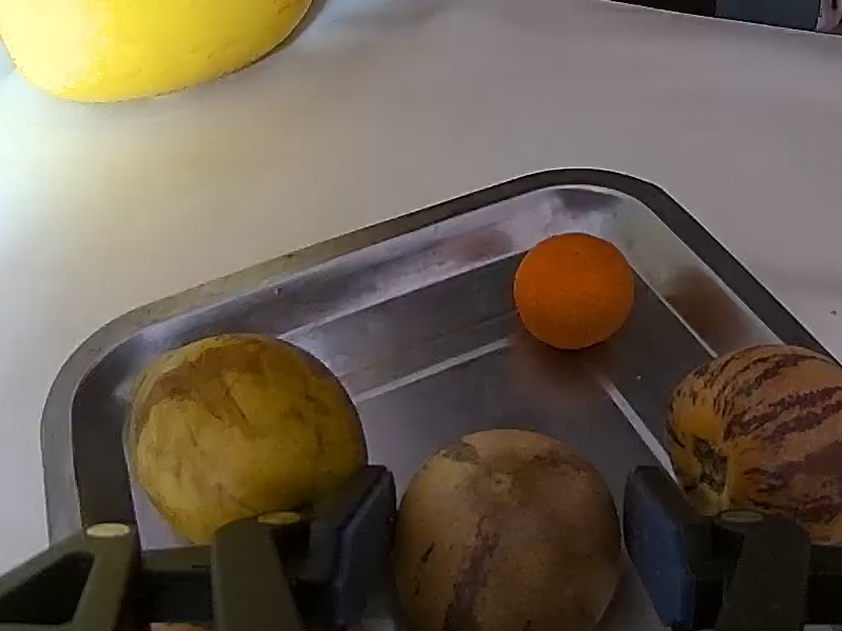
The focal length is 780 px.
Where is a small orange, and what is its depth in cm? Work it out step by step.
Position in the image: (574, 289)
Endpoints: (513, 291), (633, 291)
Size in pixels = 633 - 513 = 120 px
Actual size: about 3.3 cm
Distance from the camera = focal length * actual size / size in pixels = 780 * 3.3 / 120 = 21.4 cm
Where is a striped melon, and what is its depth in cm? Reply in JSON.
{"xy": [767, 427], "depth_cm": 14.9}
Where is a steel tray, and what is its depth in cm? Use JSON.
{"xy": [405, 308], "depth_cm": 23.7}
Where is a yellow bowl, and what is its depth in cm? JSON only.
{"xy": [159, 3], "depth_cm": 28.7}
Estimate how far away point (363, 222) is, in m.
0.274
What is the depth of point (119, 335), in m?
0.214
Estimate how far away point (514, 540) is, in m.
0.137
